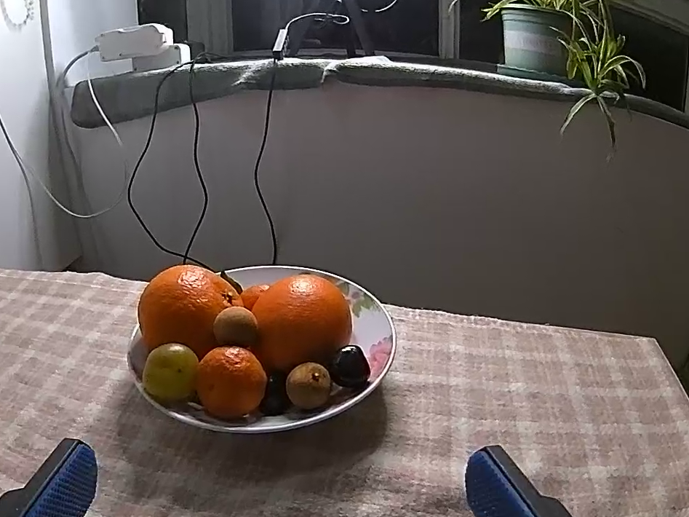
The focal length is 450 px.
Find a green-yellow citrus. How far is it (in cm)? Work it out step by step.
Position in the image: (170, 372)
Opposite edges: (165, 405), (172, 343)
Size in pixels = √((172 - 165)² + (405 - 343)²) = 62 px
Actual size ≈ 3.5 cm
Depth = focal length × actual size / size in pixels = 450 × 3.5 / 62 = 25.4 cm
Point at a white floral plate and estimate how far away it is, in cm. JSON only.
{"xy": [381, 325], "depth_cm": 30.1}
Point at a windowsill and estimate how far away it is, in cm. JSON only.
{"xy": [196, 70], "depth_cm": 56.7}
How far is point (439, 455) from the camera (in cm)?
24.3
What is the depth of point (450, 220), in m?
0.598
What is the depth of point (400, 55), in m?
1.101
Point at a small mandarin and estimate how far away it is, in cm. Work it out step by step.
Position in the image: (231, 380)
Opposite edges: (226, 420), (235, 347)
Size in pixels = √((235 - 226)² + (420 - 347)²) = 74 px
Actual size ≈ 4.0 cm
Depth = focal length × actual size / size in pixels = 450 × 4.0 / 74 = 24.3 cm
